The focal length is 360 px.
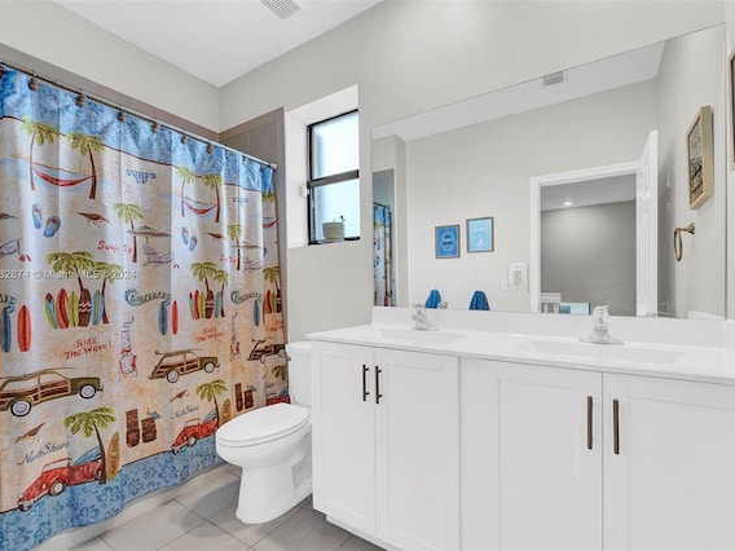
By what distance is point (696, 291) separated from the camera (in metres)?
1.21

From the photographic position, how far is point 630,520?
0.96 meters

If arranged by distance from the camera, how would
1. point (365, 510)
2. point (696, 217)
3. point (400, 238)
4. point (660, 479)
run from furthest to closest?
point (400, 238) → point (365, 510) → point (696, 217) → point (660, 479)

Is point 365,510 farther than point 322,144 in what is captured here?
No

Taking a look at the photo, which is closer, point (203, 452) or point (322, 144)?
point (203, 452)

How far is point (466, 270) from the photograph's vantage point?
5.68ft

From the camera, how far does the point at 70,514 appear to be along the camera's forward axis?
5.31 feet

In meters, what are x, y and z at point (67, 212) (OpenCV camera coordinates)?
(-1.32, -0.28, 1.65)

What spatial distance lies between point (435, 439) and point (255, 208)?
1.84m

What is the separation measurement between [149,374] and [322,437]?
0.99 metres

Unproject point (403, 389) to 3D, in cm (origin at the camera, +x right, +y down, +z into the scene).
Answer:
(14, 45, 139)

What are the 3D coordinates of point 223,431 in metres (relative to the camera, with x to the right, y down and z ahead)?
(-0.70, 0.76, 1.79)

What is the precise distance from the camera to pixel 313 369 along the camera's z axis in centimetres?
166

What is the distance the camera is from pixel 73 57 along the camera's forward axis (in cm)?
204

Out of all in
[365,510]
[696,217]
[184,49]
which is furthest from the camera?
[184,49]

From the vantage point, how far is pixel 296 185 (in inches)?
99.6

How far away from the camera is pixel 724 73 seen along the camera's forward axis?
1.14 m

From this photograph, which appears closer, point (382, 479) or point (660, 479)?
point (660, 479)

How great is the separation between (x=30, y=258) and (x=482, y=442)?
1916 mm

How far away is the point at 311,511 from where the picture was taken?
1.82 metres

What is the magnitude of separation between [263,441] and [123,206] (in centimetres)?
134

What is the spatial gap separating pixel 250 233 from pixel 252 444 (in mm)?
1309

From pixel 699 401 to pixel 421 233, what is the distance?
1257mm
